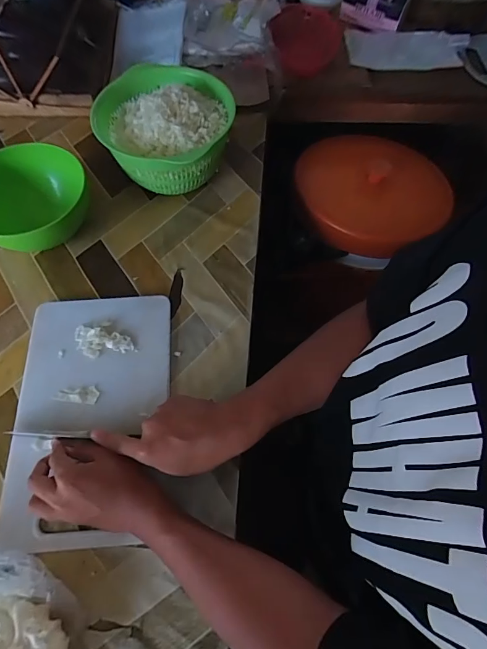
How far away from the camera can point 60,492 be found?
41.0cm

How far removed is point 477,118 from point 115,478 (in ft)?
3.33

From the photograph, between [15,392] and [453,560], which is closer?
[453,560]

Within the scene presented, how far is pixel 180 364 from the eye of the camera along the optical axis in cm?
55.2

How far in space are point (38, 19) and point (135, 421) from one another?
0.92 metres

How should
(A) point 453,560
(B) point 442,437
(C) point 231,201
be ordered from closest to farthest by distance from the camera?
(A) point 453,560 < (B) point 442,437 < (C) point 231,201

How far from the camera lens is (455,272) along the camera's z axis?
31.2 centimetres

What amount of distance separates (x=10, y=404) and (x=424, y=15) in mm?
1169

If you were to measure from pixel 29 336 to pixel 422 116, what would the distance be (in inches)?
35.55

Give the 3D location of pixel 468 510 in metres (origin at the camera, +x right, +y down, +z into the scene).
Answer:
(0.137, 0.113, 0.238)

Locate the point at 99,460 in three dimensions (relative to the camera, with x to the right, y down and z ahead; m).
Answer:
(-0.166, 0.156, 0.448)

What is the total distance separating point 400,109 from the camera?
843 mm

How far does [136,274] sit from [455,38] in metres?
0.89

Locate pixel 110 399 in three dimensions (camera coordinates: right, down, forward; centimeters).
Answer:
(-17.9, 10.1, 52.6)

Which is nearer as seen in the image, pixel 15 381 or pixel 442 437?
pixel 442 437

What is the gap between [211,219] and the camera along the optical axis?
26.33 inches

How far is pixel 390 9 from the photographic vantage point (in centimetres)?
88.2

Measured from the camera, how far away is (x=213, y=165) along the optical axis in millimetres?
643

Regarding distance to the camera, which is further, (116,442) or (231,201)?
(231,201)

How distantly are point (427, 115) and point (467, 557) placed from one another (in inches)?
35.77

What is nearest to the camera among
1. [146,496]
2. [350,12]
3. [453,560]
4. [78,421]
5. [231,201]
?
[453,560]

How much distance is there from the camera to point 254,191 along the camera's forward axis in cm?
70.5

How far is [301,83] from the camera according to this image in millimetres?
797
